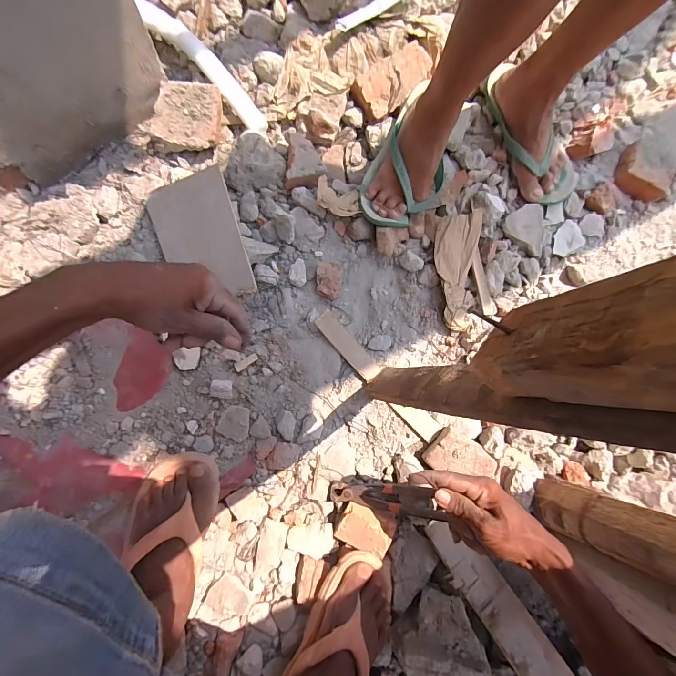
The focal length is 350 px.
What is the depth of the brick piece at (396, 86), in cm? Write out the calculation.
Edge pixels: (360, 107), (428, 53)
Actual span ≈ 15.4 cm
Apparent span = √((428 − 360)² + (107 − 53)²) = 87 px
Depth = focal length × actual span / apparent span = 350 × 15.4 / 87 = 62.0 cm
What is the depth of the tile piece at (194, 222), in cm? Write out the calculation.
Edge pixels: (197, 172), (236, 295)
Actual span ≈ 20.1 cm
Apparent span = √((236 − 197)² + (295 − 172)²) = 129 px
Depth = focal length × actual span / apparent span = 350 × 20.1 / 129 = 54.5 cm
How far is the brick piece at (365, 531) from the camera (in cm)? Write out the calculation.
Edge pixels: (337, 522), (392, 541)
Actual span ≈ 8.8 cm
Apparent span = √((392 − 337)² + (541 − 522)²) = 58 px
Depth = focal length × actual span / apparent span = 350 × 8.8 / 58 = 53.1 cm
